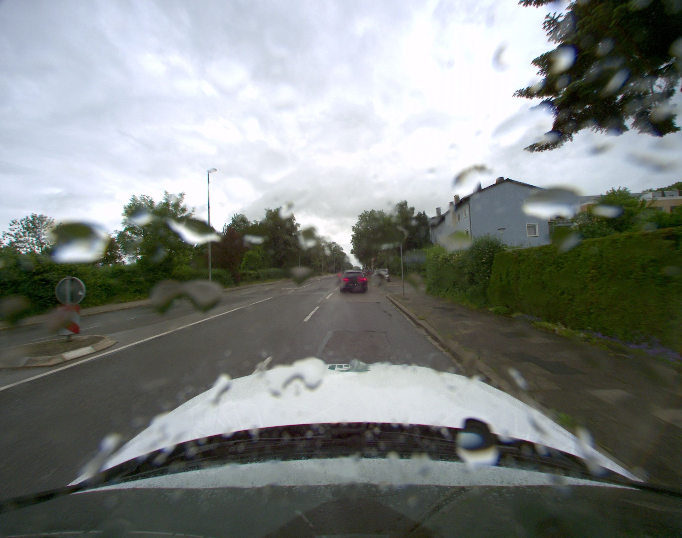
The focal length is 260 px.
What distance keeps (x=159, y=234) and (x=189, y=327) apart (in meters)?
14.6

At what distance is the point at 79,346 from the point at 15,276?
30.4ft

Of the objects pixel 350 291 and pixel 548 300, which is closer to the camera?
pixel 548 300

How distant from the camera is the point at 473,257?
8.42m

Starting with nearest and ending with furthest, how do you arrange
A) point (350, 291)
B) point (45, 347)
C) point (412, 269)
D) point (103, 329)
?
point (45, 347)
point (103, 329)
point (350, 291)
point (412, 269)

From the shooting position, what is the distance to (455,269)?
9718 mm

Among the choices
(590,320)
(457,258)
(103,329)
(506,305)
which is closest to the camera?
(590,320)

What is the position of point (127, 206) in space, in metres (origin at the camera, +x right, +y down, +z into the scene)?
(-14.14, -3.92, 16.54)

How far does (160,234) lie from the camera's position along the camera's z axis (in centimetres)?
1842

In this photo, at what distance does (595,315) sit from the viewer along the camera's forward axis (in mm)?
4489

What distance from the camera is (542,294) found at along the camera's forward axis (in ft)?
18.5

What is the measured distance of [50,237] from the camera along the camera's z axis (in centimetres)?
3873

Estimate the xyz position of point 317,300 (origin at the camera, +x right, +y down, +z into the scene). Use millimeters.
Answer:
(-1349, 1538, 12039)

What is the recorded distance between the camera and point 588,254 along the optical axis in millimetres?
4624

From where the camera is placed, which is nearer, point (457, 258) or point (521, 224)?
point (457, 258)

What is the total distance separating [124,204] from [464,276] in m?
20.0

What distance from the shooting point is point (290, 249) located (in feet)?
155

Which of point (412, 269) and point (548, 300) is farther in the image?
point (412, 269)

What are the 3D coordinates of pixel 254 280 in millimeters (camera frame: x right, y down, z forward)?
(-12396, 1751, 34754)

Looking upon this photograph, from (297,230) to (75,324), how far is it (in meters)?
46.8

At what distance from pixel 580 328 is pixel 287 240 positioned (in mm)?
46228

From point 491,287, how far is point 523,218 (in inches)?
1042

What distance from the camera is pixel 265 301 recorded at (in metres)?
12.1
